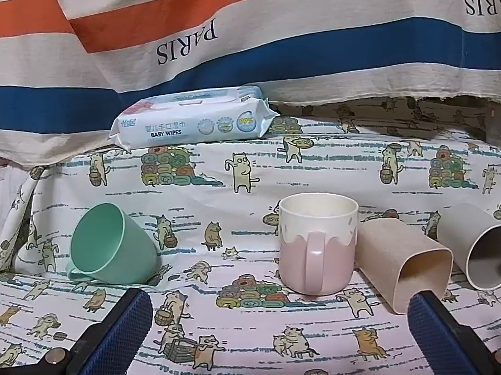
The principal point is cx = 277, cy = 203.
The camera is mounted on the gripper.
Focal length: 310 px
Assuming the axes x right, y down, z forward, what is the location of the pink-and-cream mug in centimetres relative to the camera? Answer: (3.8, 1.9, 27.7)
